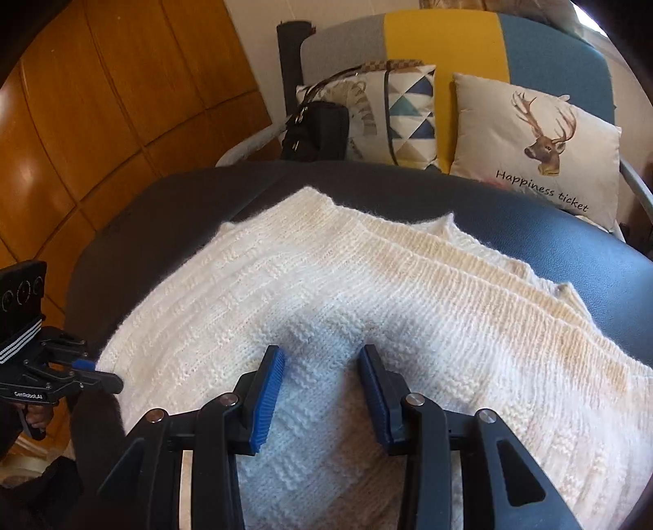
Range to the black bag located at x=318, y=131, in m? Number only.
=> 0.579
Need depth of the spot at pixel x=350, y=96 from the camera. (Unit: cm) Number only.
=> 57.1
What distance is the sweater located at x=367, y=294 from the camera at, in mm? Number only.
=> 142
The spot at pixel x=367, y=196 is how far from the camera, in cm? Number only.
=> 25.2
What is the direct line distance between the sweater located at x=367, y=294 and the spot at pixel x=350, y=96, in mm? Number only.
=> 699
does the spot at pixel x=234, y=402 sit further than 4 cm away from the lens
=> Yes
